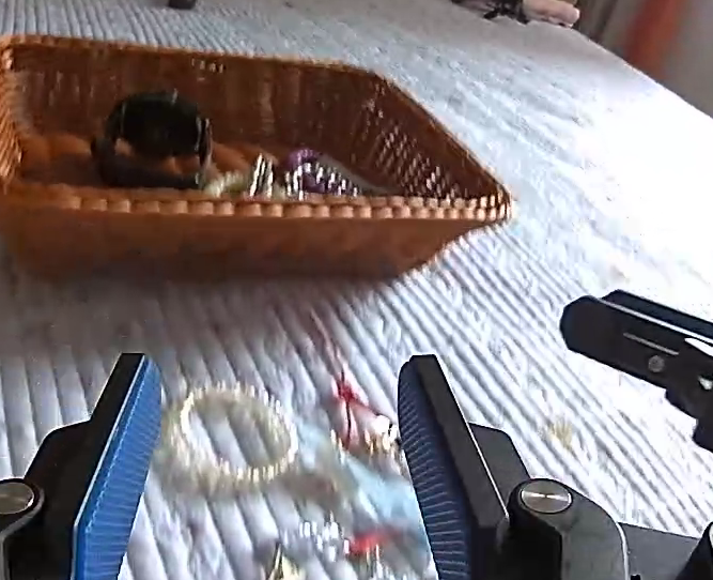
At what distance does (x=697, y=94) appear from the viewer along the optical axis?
75.07 inches

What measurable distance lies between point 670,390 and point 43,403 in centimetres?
22.0

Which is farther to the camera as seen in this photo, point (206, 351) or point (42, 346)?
point (206, 351)

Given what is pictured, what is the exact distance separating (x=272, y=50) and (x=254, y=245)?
409mm

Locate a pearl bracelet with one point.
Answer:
[232,436]

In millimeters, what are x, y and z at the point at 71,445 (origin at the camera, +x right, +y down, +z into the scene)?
(-41, 24, 89)

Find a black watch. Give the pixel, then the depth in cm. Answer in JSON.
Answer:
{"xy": [155, 137], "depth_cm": 34.5}

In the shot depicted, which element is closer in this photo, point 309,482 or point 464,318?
point 309,482

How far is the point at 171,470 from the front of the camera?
9.24 inches

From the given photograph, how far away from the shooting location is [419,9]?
1149mm

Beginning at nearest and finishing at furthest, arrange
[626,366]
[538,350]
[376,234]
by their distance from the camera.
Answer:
[626,366]
[376,234]
[538,350]

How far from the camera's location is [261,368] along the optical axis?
0.29 m

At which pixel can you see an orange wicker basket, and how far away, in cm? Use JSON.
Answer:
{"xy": [41, 204], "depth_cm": 23.2}

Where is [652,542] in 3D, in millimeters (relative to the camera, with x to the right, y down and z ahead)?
(40, 35, 78)

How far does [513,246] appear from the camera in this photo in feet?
1.52

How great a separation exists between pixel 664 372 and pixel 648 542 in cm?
11.9

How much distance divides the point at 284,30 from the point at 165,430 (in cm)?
61.0

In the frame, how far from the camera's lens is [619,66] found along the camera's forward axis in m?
1.39

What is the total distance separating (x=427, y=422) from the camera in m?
0.10

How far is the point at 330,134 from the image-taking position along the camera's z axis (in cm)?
46.9
